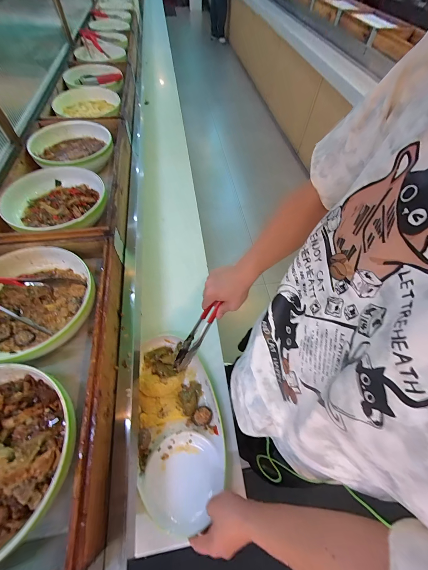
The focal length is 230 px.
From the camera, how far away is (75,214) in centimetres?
61.9

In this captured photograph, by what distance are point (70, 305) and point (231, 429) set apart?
437mm

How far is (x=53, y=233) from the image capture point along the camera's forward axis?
20.61 inches

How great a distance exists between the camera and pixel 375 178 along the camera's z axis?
204mm

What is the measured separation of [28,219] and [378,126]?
740 millimetres

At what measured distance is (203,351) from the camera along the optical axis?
0.587 meters

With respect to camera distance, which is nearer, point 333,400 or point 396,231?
point 396,231

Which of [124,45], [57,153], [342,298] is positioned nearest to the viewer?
[342,298]

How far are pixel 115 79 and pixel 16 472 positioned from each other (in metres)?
1.267

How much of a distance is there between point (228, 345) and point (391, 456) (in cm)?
104.5

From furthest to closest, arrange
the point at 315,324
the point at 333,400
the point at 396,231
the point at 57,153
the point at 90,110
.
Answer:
the point at 90,110
the point at 57,153
the point at 315,324
the point at 333,400
the point at 396,231

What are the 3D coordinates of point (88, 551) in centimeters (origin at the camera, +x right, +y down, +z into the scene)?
(-15.4, 32.6, 28.6)

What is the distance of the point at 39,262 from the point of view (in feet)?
1.716

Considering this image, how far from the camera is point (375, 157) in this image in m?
0.221

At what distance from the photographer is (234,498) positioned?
1.267 feet

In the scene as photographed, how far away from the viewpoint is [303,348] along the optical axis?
277 millimetres

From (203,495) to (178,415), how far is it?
0.146 m

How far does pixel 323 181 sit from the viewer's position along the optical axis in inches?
13.72

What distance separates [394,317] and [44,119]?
3.620 ft

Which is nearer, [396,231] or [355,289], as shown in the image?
[396,231]

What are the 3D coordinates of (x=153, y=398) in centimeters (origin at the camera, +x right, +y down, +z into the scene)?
(-13.3, 25.2, 51.8)

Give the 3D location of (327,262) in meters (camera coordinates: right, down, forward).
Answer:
(0.123, -0.024, 0.254)

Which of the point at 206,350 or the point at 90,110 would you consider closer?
the point at 206,350
